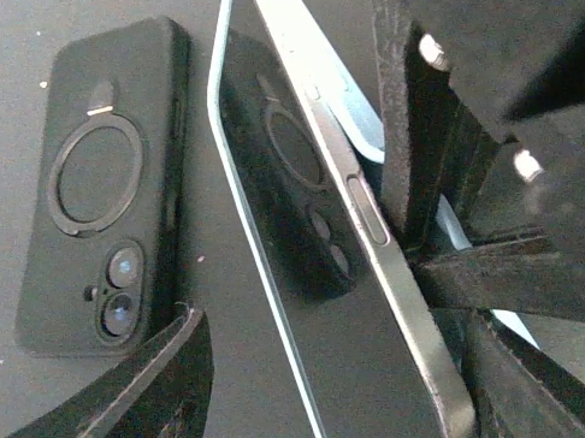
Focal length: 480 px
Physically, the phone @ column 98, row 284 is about 14.7cm in length.
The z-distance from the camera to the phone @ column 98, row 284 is 18.7cm.
